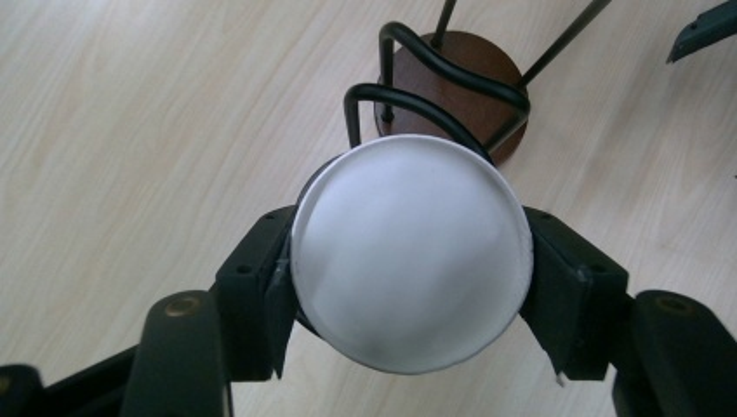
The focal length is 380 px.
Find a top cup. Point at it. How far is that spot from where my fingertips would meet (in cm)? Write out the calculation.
Where the fingertips would meet: pixel (400, 233), depth ≈ 11.4 cm
Top cup: pixel (411, 261), depth ≈ 8.4 cm
Ahead = object depth − fingertip depth = 8.4 − 11.4 = -3.0 cm
Right of the fingertips ≈ 0.0 cm
Down from the fingertips ≈ 0.4 cm
Total distance = √(ahead² + right² + down²) = √((-3.0)² + 0.0² + 0.4²) = 3.0 cm
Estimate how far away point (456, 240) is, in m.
0.084
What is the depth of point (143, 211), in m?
0.262
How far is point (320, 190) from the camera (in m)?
0.085
